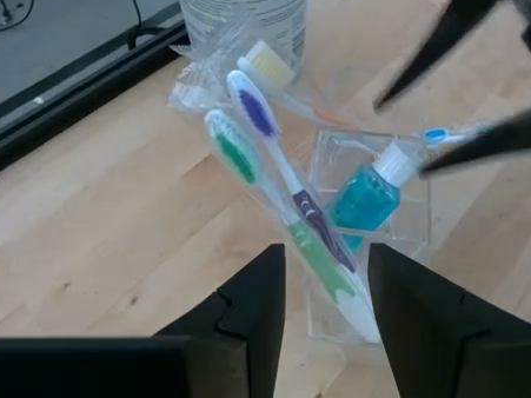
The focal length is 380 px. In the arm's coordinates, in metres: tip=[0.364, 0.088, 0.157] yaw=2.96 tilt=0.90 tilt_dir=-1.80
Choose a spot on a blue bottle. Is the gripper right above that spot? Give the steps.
Blue bottle: at (364, 201)
Going straight down, the gripper lands at: (292, 350)
Gap right in the picture ~ 0.043 m
Gap up in the picture ~ 0.081 m
Picture right, in the arm's axes = (cos(yaw), sin(yaw)) = (cos(2.96), sin(2.96)) = (-0.984, 0.181)
Picture up, in the arm's axes = (-sin(yaw), cos(yaw)) = (-0.181, -0.984)
Move = gap right * picture right + gap up * picture up = 0.043 * (-0.984, 0.181) + 0.081 * (-0.181, -0.984) = (-0.057, -0.072) m
Goal = tip + move = (0.364, 0.088) + (-0.057, -0.072) = (0.307, 0.016) m
Length of the move = sqrt((-0.057)**2 + (-0.072)**2) = 0.092 m
Lined up (within 0.02 m)? 0.092 >= 0.02, so no
